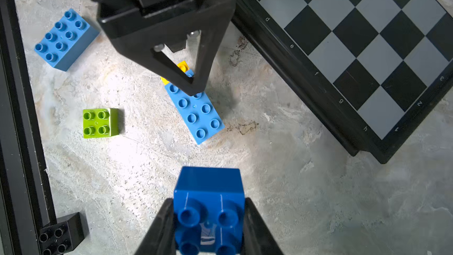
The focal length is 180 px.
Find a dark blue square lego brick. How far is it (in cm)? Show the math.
Pixel: (62, 44)
Opposite edges: (47, 62), (84, 19)
Apparent size = sqrt((84 - 47)**2 + (62 - 19)**2) = 57 px
True size ~ 6.2 cm
Distance from the camera = focal length * true size / apparent size = 180 * 6.2 / 57 = 19.6 cm
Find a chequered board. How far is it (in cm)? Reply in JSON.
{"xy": [355, 10], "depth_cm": 20.2}
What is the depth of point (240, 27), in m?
0.231
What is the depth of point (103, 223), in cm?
22.3
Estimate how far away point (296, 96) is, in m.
0.233
